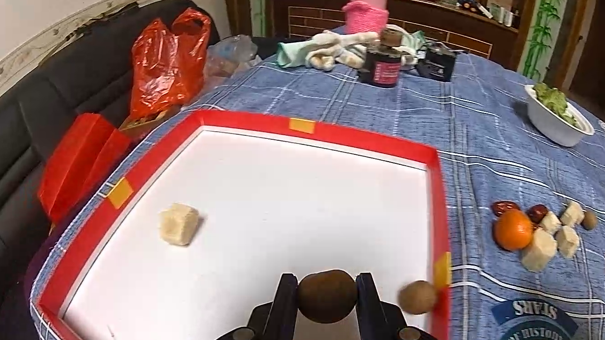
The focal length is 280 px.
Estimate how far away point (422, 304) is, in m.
0.152
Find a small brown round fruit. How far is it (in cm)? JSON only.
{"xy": [327, 294], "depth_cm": 10.7}
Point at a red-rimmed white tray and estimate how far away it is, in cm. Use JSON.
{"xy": [294, 196], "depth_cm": 22.9}
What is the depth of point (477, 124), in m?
0.334
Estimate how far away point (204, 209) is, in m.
0.214
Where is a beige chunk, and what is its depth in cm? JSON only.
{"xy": [179, 220], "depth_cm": 17.1}
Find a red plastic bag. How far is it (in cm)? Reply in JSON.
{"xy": [169, 61], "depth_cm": 66.1}
